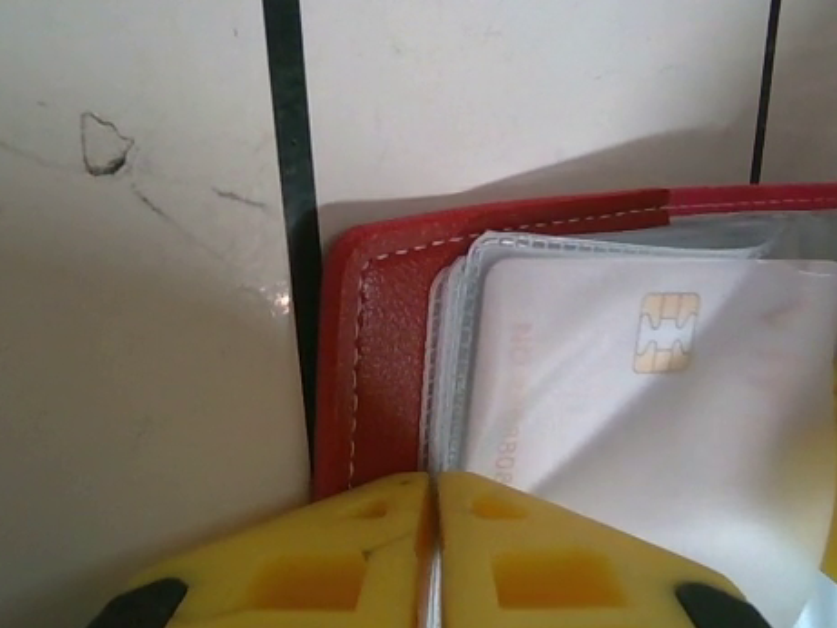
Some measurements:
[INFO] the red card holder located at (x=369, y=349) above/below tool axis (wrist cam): Up by 1.0 inches.
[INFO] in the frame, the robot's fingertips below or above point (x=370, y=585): Above.
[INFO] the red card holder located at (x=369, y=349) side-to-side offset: Left by 0.3 inches.
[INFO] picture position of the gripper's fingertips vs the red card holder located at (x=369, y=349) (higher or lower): Lower.
